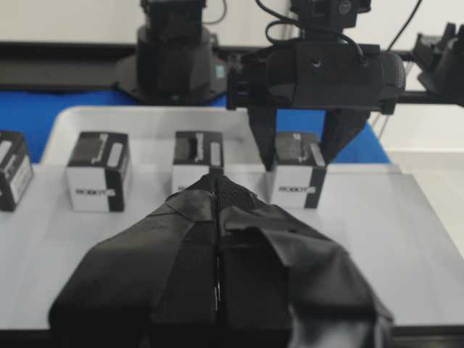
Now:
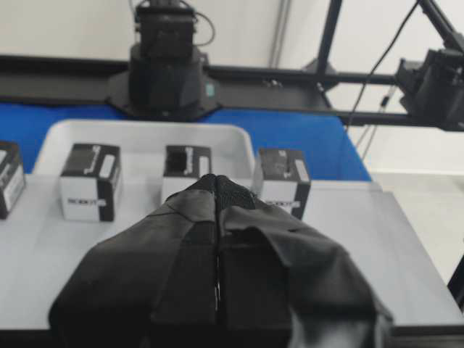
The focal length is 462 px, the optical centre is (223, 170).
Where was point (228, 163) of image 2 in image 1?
[240, 148]
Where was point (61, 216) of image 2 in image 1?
[70, 207]
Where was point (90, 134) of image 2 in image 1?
[97, 121]
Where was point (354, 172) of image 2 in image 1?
[372, 154]
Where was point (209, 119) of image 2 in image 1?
[220, 103]
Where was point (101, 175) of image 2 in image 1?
[108, 164]
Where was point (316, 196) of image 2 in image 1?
[333, 181]
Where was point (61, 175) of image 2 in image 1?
[69, 166]
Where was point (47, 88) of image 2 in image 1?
[54, 74]
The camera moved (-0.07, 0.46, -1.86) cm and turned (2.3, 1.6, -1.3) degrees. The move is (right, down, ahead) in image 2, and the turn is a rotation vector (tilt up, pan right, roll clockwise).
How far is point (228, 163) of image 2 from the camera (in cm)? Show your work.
Match in image 1: (240, 148)
Lens distortion: small
Corrected for the turn = (240, 148) rotated by (-2.3, -1.6, 1.3) degrees = (227, 167)
Disparity in y = 167 − 163 = 4 px, too small to triangulate
Depth by eye ≈ 66.3 cm
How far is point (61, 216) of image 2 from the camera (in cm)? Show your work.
Match in image 1: (70, 207)
Lens distortion: small
Corrected for the turn = (70, 207) rotated by (-2.3, -1.6, 1.3) degrees = (54, 223)
Disparity in x = 54 − 61 = -7 px, too small to triangulate
Depth by eye ≈ 45.8 cm
